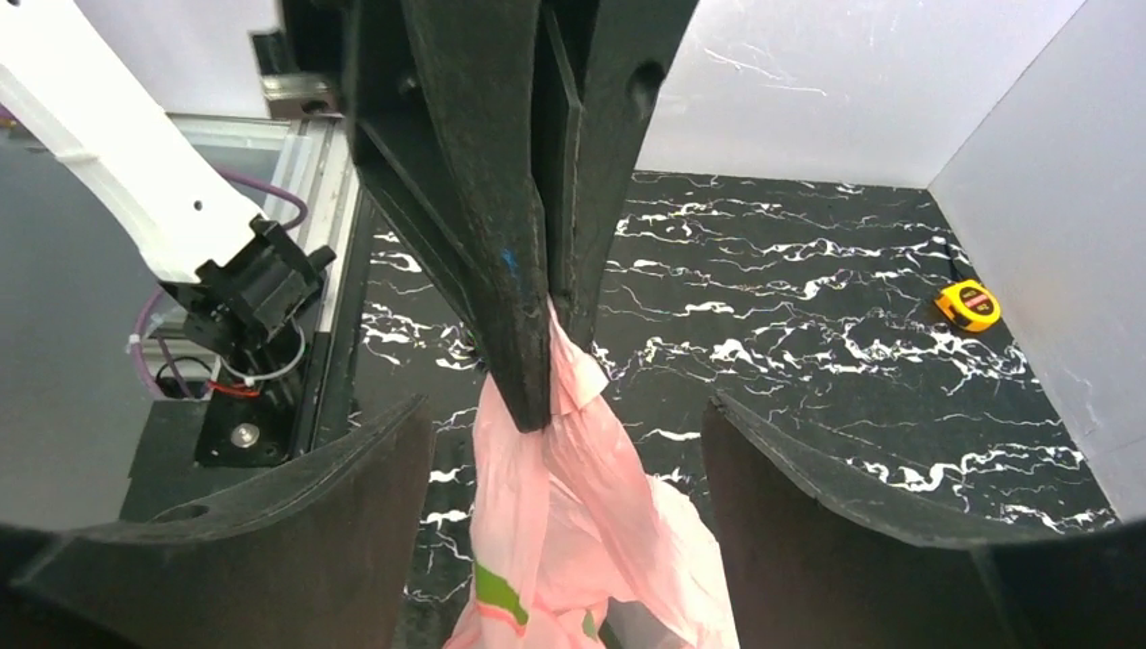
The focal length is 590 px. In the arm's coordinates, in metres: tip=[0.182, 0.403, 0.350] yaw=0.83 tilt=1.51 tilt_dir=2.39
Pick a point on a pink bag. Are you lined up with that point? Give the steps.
Pink bag: pixel (626, 555)
Spot straight below the gripper: (566, 405)
Offset right in the image ≈ 0.020 m
Offset up in the image ≈ -0.029 m
Image right, in the arm's axes = (cos(yaw), sin(yaw)) = (cos(0.83), sin(0.83)) = (0.675, 0.738)
Image up, in the arm's axes = (-sin(yaw), cos(yaw)) = (-0.738, 0.675)
Move = offset right × image right + offset up × image up = 0.020 × (0.675, 0.738) + (-0.029) × (-0.738, 0.675) = (0.035, -0.005) m
Target = tip + move = (0.182, 0.403) + (0.035, -0.005) = (0.217, 0.398) m
Distance to move = √(0.035² + (-0.005)²) = 0.035 m
Lined up (within 0.02 m)? 0.035 ≥ 0.02, so no
